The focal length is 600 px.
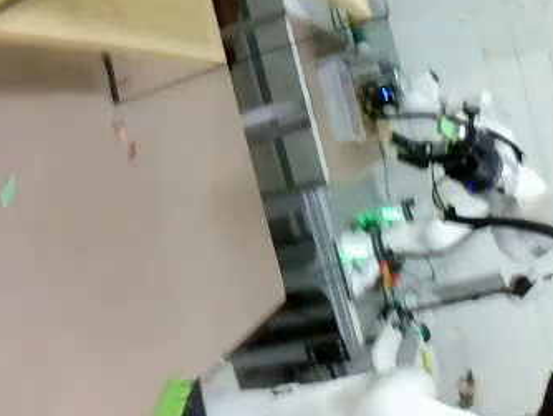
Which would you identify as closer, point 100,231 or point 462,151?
point 100,231

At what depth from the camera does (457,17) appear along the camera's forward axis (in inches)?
131.93

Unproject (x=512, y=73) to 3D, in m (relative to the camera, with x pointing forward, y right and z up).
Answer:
(3.297, 1.380, 0.802)

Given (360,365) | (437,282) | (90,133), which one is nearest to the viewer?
(90,133)

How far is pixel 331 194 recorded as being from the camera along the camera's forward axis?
2121 mm

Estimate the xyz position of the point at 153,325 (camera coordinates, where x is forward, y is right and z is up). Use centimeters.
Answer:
(72.3, -15.4, -14.4)

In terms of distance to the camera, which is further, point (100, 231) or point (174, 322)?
point (174, 322)

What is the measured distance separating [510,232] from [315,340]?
1.34 metres

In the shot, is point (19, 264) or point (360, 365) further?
point (360, 365)

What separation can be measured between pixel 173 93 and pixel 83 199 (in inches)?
11.73

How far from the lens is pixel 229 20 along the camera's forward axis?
352.1cm

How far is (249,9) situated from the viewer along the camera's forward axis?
358.2cm

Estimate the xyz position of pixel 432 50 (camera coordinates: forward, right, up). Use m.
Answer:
(3.445, 0.928, 0.952)

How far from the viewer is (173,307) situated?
2.546 feet

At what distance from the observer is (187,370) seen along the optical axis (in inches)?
30.22

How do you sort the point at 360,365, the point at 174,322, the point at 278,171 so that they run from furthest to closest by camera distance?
1. the point at 278,171
2. the point at 360,365
3. the point at 174,322

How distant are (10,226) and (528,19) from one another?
3.37 meters

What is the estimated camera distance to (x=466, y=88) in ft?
11.20

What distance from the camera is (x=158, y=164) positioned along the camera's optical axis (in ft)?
2.69

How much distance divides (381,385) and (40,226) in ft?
1.77

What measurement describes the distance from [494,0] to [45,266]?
3.34m

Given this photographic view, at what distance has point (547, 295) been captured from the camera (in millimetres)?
3504

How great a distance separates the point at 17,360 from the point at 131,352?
180 mm
